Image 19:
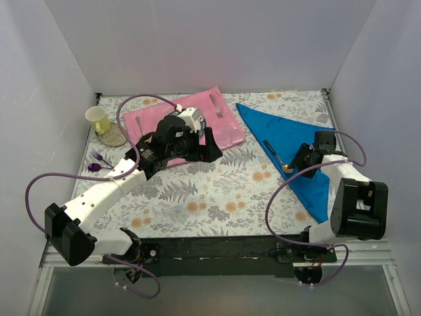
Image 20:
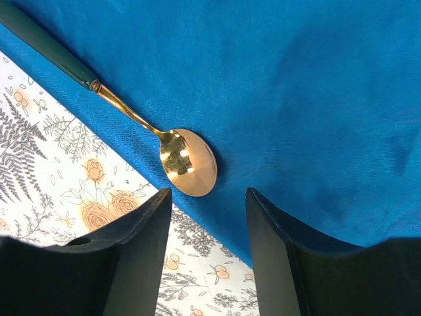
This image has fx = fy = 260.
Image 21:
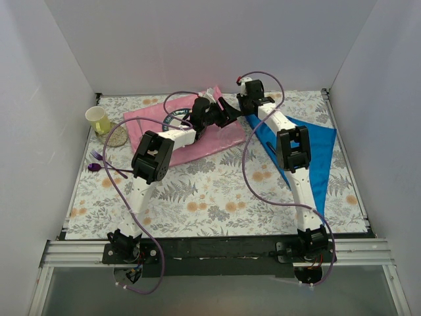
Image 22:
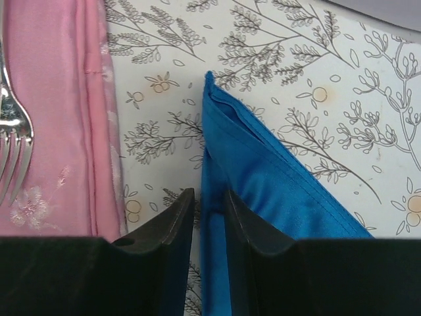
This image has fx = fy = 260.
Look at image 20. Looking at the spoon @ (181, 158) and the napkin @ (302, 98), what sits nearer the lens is the napkin.
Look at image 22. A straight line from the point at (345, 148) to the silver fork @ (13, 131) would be 0.193 m long.
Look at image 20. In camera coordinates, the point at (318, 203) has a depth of 0.156 m.
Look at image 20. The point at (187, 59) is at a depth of 0.146 m.
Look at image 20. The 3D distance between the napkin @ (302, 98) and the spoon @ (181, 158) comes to 0.078 m.
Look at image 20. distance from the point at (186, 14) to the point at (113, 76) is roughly 0.062 m
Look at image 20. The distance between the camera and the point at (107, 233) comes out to 0.082 m.
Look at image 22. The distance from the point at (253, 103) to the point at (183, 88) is 0.042 m.
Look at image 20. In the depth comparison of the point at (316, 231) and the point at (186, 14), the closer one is the point at (316, 231).
